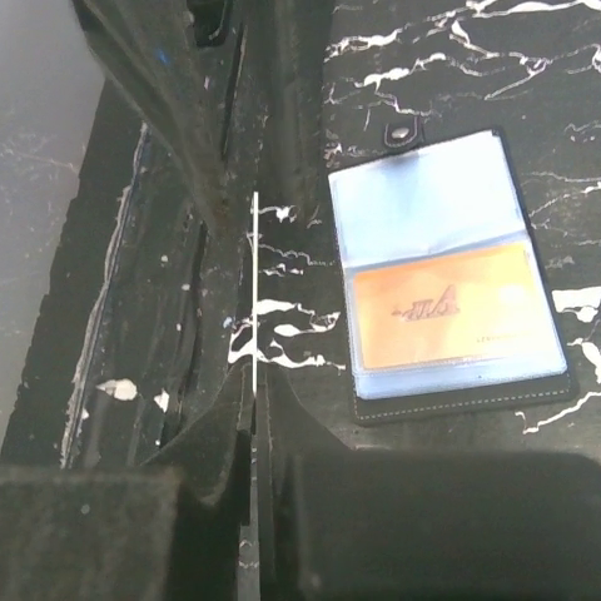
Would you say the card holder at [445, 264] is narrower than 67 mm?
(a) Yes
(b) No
b
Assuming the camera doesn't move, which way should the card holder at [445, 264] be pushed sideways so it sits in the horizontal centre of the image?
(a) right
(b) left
b
